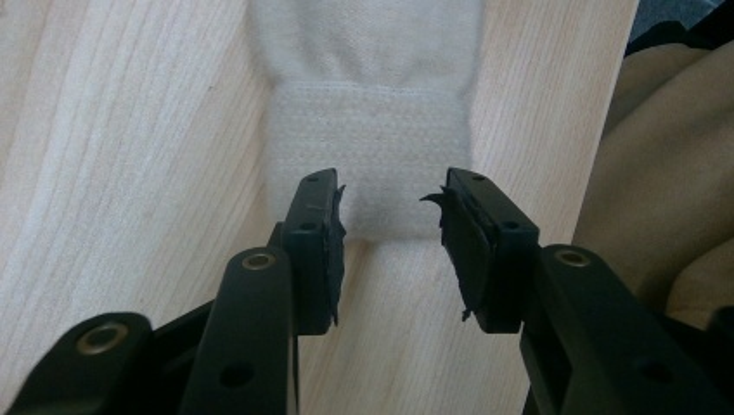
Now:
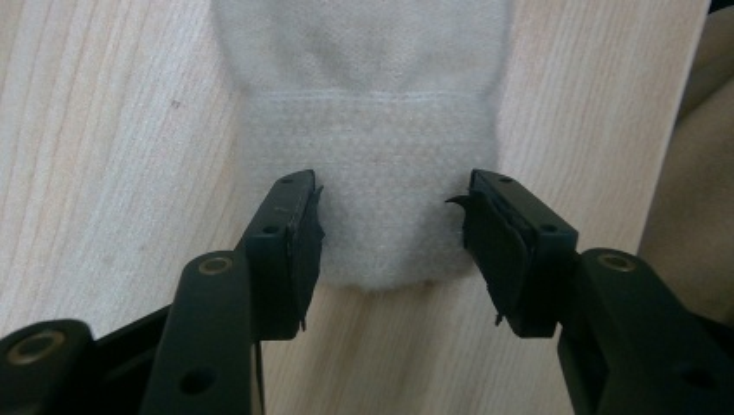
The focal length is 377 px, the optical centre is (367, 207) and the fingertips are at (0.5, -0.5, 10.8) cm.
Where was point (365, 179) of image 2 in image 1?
[370, 151]
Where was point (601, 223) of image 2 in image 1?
[548, 204]
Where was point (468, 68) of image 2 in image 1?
[449, 73]
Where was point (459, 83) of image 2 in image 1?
[442, 84]
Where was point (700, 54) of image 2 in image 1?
[623, 79]
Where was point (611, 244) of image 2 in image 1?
[556, 220]
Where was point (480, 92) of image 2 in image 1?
[457, 92]
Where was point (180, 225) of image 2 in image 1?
[211, 188]
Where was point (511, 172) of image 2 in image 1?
[480, 159]
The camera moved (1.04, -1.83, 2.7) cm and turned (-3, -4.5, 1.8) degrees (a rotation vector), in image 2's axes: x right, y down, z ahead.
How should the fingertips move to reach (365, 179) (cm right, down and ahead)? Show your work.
Same point in image 1: (370, 151)
Lens distortion: small
Corrected for the turn = (370, 151) rotated by (3, 4.5, -1.8) degrees = (398, 130)
Parallax in y = 130 - 179 = -49 px
Pixels from centre = 130 - 207 = -77 px
Depth = (focal length * move down - pixels from centre * move ahead) / parallax = (377 * (-1.83) - (-77) * 2.7) / (-49) = (-689.91 - (-207.9)) / (-49) = -482.01 / (-49) = 9.8 cm
Right of the camera = (x - centre x) * depth / focal length = (365 - 367) * 9.8 / 377 = -0.1 cm
Down from the camera = (y - centre y) * depth / focal length = (179 - 207) * 9.8 / 377 = -0.7 cm
Offset = (right, down, depth) - fingertips = (-0.1, -0.7, 9.8) - (0.5, -0.5, 10.8) = (-0.6, -0.2, -1.0) cm
Would the fingertips close on that exact spot? yes
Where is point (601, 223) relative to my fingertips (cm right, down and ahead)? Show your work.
Same point in image 1: (548, 204)
Lens distortion: small
Corrected for the turn = (548, 204) rotated by (3, 4.5, -1.8) degrees = (586, 177)
Parallax in y = 177 - 223 = -46 px
Pixels from centre = 177 - 207 = -30 px
Depth = (focal length * move down - pixels from centre * move ahead) / parallax = (377 * (-1.83) - (-30) * 2.7) / (-46) = (-689.91 - (-81)) / (-46) = -608.91 / (-46) = 13.2 cm
Right of the camera = (x - centre x) * depth / focal length = (601 - 367) * 13.2 / 377 = 8.2 cm
Down from the camera = (y - centre y) * depth / focal length = (223 - 207) * 13.2 / 377 = 0.6 cm
Offset = (right, down, depth) - fingertips = (8.2, 0.6, 13.2) - (0.5, -0.5, 10.8) = (7.7, 1.1, 2.4) cm
Would the fingertips close on that exact spot? no
